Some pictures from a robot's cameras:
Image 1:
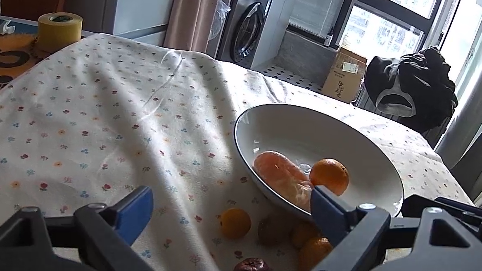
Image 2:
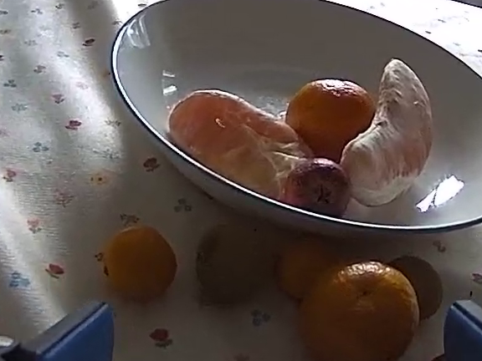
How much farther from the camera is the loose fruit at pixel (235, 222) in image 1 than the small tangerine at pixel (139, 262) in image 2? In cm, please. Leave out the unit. 3.2
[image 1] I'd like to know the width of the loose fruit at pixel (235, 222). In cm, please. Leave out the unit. 2.7
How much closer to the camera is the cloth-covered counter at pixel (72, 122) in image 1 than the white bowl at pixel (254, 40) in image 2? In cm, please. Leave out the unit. 5.2
